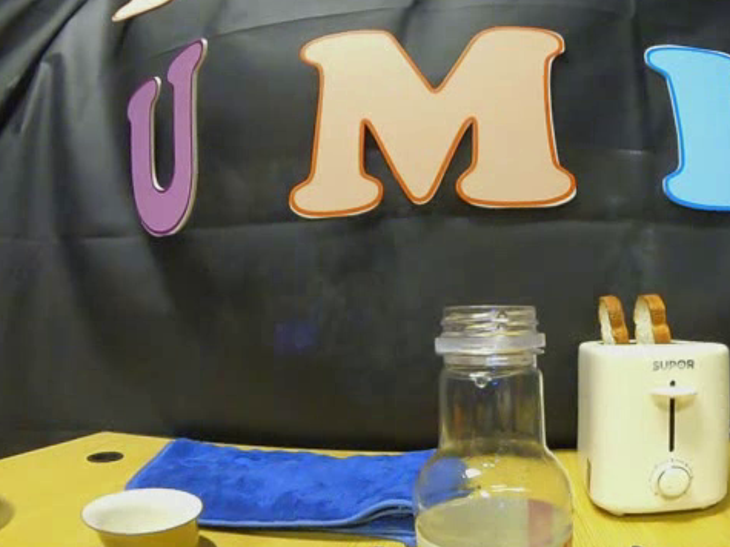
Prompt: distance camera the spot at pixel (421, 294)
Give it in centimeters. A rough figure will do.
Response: It's about 64 centimeters away.

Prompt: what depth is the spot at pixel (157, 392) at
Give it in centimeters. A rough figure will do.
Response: Looks like 73 centimeters.

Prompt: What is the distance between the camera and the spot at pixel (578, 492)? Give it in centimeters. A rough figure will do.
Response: Estimated at 43 centimeters.

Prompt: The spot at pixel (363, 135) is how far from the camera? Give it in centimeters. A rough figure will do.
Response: About 68 centimeters.

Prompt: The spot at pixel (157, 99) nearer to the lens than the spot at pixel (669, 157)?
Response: no

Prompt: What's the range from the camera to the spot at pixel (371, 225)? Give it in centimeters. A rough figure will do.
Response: Estimated at 67 centimeters.

